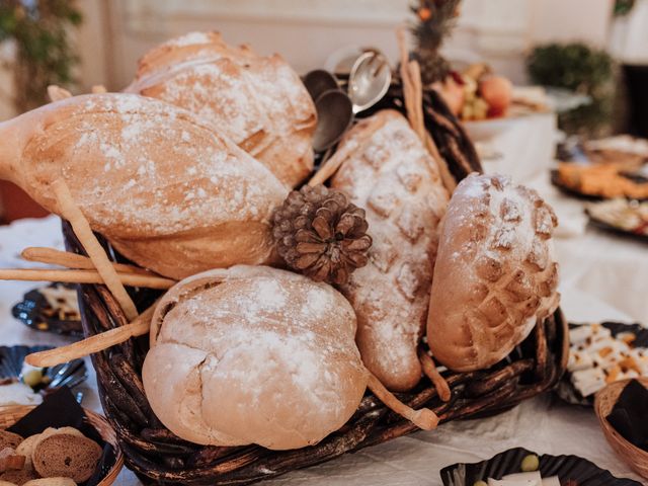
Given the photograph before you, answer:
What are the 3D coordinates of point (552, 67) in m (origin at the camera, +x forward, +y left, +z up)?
(4.28, -1.70, 1.31)

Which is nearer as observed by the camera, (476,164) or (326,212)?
(326,212)

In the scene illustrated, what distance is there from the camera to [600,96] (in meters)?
4.19

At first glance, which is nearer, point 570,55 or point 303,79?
point 303,79

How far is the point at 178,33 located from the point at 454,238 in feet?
14.6

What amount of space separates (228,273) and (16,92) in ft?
12.1

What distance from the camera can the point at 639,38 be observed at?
207 inches

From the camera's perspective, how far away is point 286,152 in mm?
812

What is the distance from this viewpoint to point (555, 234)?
53.3 inches

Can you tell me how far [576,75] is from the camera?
13.7ft

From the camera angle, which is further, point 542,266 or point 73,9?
point 73,9

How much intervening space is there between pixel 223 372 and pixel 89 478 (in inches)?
7.5

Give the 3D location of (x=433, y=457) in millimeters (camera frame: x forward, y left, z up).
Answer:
(649, -125, -243)

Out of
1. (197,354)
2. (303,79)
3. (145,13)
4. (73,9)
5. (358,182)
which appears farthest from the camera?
(145,13)

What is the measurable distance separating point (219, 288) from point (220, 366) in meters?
0.11

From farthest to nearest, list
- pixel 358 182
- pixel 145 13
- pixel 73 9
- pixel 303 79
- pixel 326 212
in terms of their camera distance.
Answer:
pixel 145 13, pixel 73 9, pixel 303 79, pixel 358 182, pixel 326 212

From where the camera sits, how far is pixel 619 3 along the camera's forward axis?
16.3 ft

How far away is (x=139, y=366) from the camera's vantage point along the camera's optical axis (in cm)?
61

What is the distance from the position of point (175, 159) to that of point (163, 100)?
155mm

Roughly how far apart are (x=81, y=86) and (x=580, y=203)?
4.11 meters

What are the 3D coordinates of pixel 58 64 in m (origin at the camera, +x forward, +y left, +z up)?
(3.62, 1.68, 1.13)

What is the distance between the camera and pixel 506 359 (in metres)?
0.71

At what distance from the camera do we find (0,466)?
0.55m
